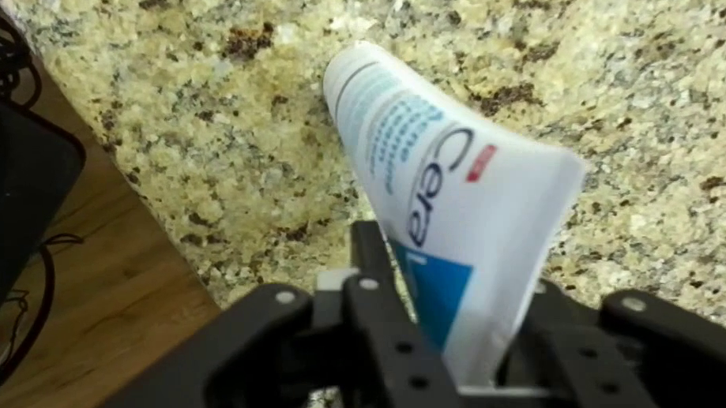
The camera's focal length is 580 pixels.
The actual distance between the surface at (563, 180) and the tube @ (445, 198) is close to 31 millimeters.
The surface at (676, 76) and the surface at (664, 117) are 22 millimeters apart.
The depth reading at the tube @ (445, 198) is 141 millimeters.
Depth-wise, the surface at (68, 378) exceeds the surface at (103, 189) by 181 millimeters.
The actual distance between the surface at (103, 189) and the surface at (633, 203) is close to 1079 millimeters.
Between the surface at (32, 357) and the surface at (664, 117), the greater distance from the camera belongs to the surface at (32, 357).
